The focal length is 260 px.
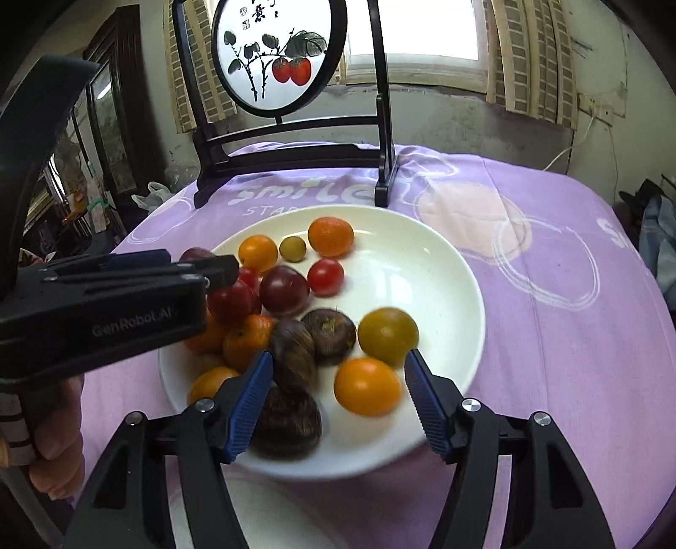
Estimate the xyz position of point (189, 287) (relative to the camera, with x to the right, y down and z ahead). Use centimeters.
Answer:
(-4.7, 0.0, 7.3)

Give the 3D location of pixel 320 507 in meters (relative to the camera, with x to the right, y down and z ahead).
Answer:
(-0.011, 0.129, 0.113)

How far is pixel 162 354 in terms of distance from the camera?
0.160m

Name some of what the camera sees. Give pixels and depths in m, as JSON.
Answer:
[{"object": "orange tomato", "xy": [368, 387], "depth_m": 0.132}]

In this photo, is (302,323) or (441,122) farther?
(441,122)

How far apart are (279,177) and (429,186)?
25.5cm

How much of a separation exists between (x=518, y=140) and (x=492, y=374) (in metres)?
0.966

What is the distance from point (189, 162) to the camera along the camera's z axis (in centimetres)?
117.4

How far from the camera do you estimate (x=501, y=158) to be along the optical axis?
2.485 ft

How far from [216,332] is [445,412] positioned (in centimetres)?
15.5

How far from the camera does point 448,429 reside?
70 mm

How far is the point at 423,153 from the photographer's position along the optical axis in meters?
0.422

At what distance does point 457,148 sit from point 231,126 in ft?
3.242

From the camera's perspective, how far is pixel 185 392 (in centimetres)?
14.8

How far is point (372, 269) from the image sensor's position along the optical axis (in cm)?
23.6

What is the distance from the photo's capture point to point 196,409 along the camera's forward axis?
0.071 m

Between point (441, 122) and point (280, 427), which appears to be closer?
point (280, 427)
